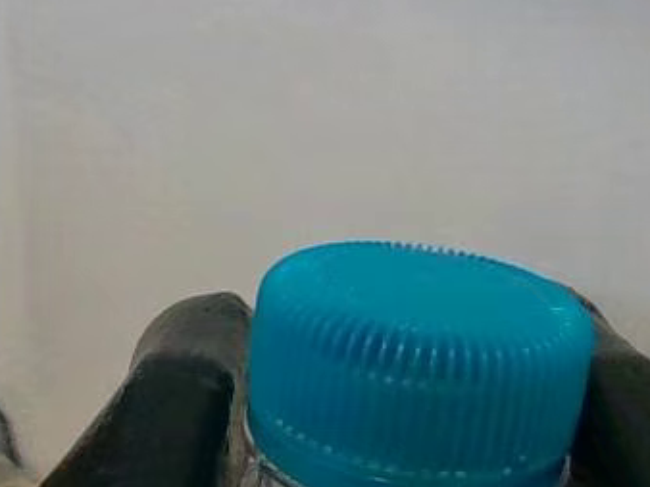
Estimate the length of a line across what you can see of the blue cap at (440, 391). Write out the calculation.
Physical size ≈ 3.0 cm
Opposite edges: (248, 364), (579, 411)
Apparent size = sqrt((579 - 248)^2 + (411 - 364)^2) = 334 px
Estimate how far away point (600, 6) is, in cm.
10.7
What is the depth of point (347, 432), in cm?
6.3
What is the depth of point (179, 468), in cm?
6.2
